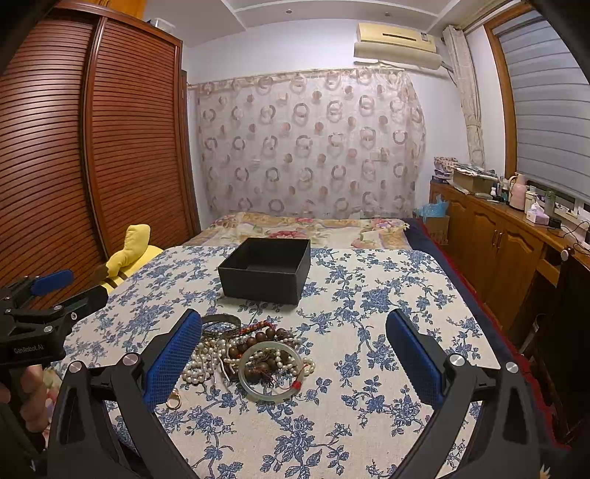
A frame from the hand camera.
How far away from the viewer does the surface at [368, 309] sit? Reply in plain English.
Looks like 0.32 meters.

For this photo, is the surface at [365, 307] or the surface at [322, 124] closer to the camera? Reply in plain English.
The surface at [365, 307], I think.

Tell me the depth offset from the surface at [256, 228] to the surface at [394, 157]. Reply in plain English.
Depth difference is 0.44 meters.

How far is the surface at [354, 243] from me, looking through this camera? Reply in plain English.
Somewhere near 1.21 meters.

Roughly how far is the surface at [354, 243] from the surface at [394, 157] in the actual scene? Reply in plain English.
The distance is about 1.26 meters.

